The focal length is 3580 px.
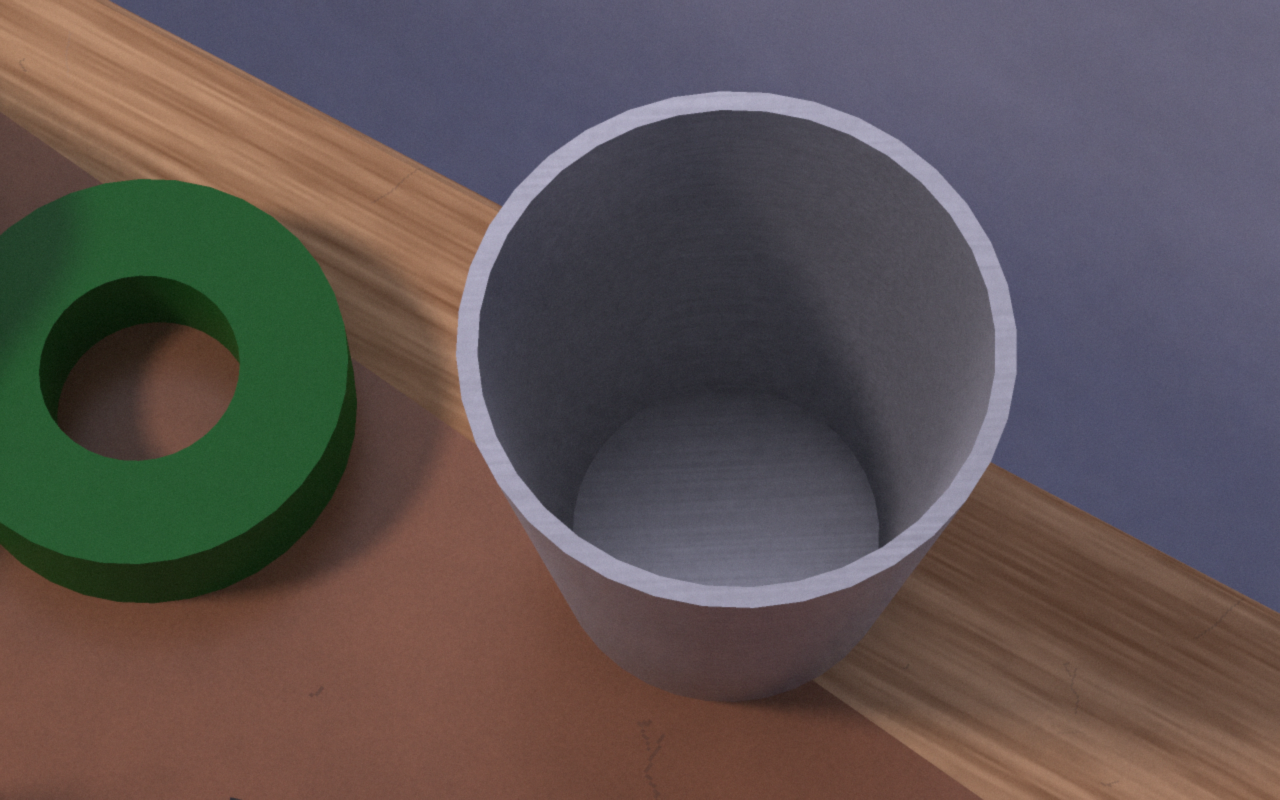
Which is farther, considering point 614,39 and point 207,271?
point 614,39

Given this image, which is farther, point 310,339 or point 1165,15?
point 1165,15

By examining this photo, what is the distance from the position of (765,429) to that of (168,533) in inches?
3.86

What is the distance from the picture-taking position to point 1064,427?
1195 millimetres

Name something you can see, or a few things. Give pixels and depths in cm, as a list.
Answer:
- cup (734, 380): 58.3 cm

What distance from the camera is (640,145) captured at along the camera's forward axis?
0.521m

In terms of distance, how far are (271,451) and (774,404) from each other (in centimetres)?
8.3

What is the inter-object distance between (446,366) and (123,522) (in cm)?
6.3

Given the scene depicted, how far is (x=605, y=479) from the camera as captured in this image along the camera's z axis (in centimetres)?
57.9

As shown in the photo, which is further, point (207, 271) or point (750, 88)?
point (750, 88)

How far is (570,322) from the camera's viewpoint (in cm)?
54.6

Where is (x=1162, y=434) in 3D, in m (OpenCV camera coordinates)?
(0.169, 0.011, 1.158)

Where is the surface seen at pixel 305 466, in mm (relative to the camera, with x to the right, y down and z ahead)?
(-53, 10, 564)

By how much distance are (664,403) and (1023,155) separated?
0.476m

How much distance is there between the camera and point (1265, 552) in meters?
1.195

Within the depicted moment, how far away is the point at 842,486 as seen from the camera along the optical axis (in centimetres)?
57.9

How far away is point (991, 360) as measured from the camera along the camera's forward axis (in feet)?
1.658

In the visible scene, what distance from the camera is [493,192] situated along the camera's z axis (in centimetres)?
128.6
